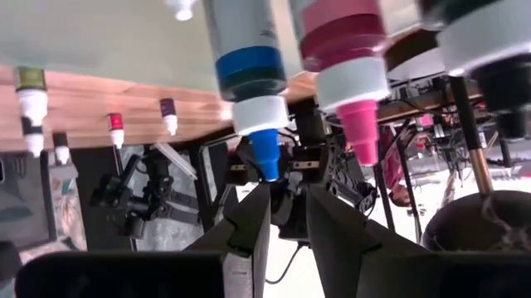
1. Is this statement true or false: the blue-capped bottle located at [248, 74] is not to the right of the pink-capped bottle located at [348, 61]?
true
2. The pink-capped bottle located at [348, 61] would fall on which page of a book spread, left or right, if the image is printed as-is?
right
